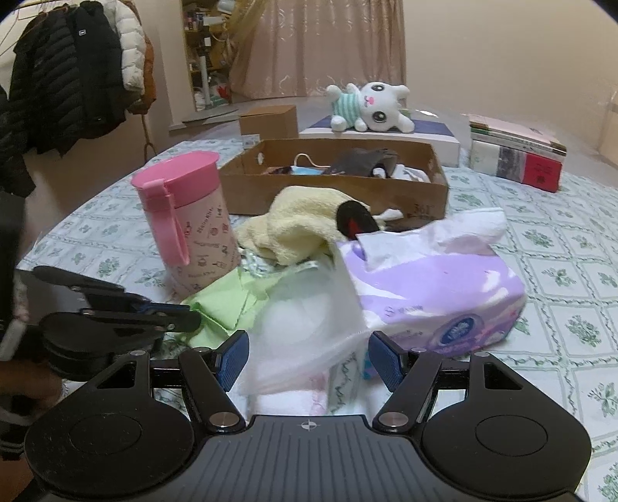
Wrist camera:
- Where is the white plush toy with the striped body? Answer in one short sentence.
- The plush toy is on top of a box, behind the open brown box.
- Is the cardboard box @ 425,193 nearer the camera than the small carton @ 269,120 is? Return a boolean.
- True
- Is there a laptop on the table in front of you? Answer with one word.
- No
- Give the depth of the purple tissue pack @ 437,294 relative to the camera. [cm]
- 17.1 centimeters.
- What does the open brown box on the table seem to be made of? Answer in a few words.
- Brown cardboard
